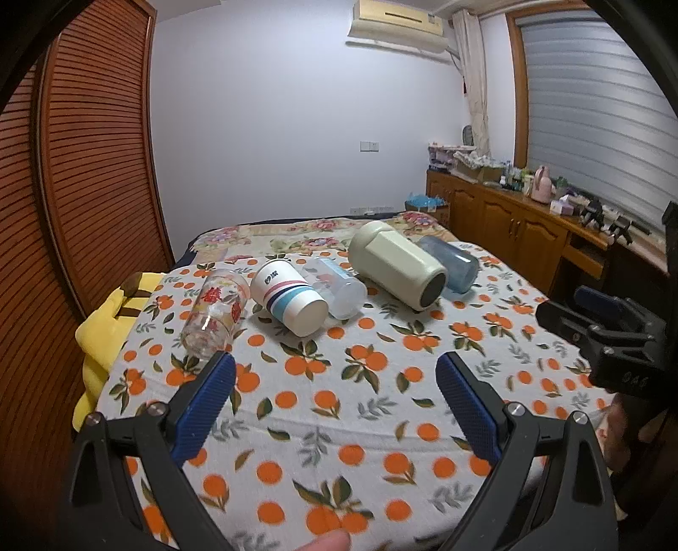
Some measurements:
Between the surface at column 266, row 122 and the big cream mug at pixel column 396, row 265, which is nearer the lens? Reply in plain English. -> The big cream mug at pixel column 396, row 265 is in front.
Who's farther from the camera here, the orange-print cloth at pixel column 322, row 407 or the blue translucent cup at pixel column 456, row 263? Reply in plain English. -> The blue translucent cup is further away.
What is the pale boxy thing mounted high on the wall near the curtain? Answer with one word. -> Airconditioner
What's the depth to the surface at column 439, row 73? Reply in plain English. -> Roughly 67.3 inches.
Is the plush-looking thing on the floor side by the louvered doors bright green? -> No, the plush-looking thing by the louvered doors is yellow.
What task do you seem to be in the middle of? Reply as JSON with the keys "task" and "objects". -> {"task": "handling cups that are lying on their sides, perhaps to stand them up or sort them", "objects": "several cups"}
